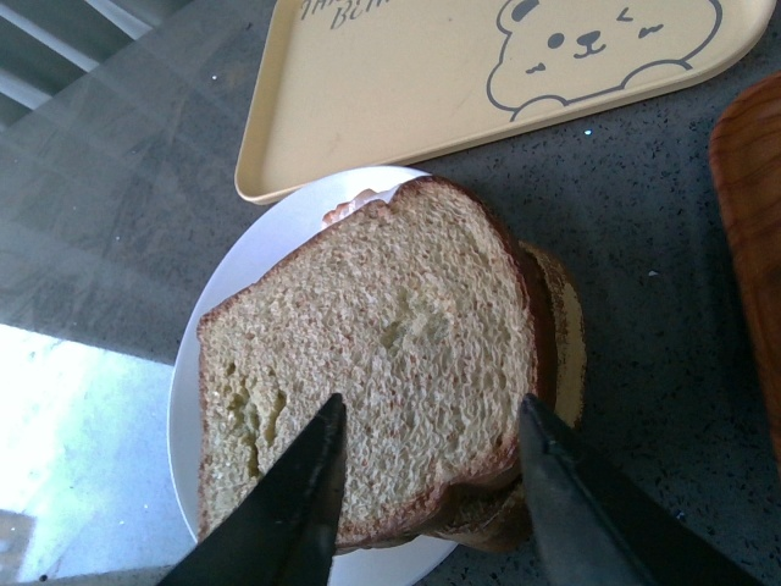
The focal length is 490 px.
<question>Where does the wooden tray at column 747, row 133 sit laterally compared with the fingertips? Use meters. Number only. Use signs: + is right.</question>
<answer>+0.124</answer>
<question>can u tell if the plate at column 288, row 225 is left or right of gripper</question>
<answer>left</answer>
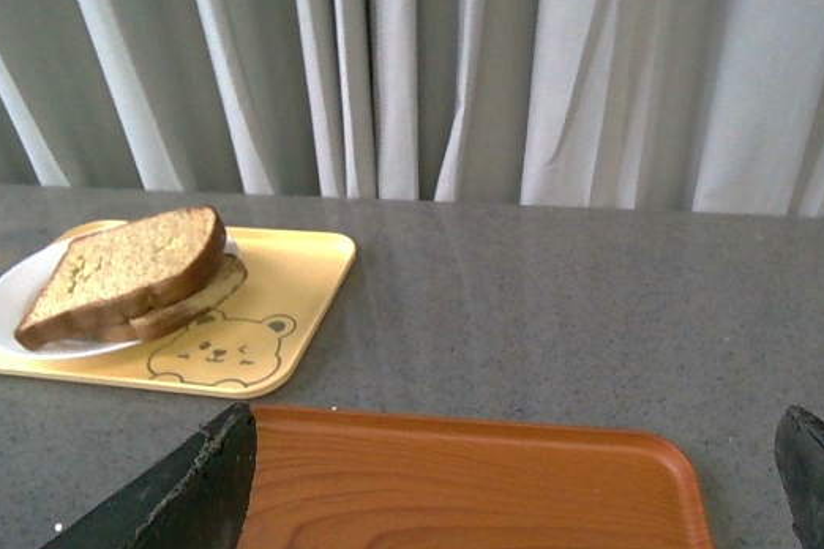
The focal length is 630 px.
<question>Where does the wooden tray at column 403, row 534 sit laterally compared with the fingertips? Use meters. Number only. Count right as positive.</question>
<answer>-0.042</answer>
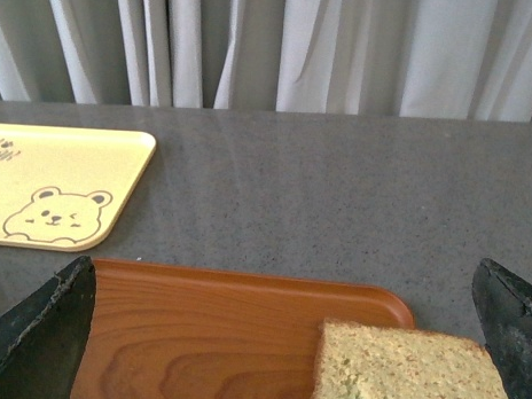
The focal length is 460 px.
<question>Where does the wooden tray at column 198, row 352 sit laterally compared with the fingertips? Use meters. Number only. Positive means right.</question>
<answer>-0.045</answer>
